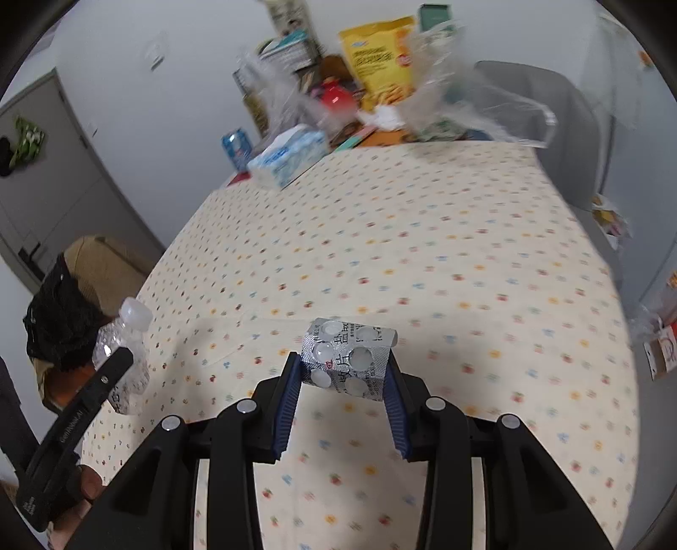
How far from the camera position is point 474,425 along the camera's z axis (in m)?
0.066

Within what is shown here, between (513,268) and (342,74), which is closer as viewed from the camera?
(513,268)

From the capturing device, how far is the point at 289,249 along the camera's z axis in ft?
1.024

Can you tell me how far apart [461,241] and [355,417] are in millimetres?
196

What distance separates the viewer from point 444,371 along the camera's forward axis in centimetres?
17.3

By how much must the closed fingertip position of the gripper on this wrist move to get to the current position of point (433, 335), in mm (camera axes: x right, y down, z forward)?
(74, -1, 64)

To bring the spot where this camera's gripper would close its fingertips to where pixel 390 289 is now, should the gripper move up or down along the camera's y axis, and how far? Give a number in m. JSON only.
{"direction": "up", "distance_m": 0.038}

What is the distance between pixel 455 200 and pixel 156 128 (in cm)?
131.5

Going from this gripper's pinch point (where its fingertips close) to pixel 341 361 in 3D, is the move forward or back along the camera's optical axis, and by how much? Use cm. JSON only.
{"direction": "back", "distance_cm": 2.2}

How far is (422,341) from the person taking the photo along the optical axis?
19.3 cm

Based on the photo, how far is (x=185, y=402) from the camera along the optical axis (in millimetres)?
216

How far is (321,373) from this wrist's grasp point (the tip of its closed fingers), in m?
0.021

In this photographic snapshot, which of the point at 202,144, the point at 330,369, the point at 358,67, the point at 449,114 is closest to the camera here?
the point at 330,369

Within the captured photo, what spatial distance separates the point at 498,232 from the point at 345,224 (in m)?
0.181

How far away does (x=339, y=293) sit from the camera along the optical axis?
246mm

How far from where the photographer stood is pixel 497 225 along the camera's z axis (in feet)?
0.796

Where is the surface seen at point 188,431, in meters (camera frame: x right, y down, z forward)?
(-0.047, 0.044, 0.062)

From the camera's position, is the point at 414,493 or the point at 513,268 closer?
the point at 414,493

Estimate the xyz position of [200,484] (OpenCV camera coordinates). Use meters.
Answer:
(-0.122, 0.171, 0.156)

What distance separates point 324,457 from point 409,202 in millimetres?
291

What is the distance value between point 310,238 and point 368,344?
0.745 ft

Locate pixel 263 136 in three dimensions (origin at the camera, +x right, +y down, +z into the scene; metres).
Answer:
(-0.216, -0.444, 0.635)

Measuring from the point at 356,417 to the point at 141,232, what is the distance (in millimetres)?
1877

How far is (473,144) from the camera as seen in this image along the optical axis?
361mm

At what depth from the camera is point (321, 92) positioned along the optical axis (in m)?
0.519

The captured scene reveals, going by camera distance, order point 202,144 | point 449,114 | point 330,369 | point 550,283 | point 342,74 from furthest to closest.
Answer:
point 202,144 > point 342,74 > point 449,114 > point 550,283 > point 330,369
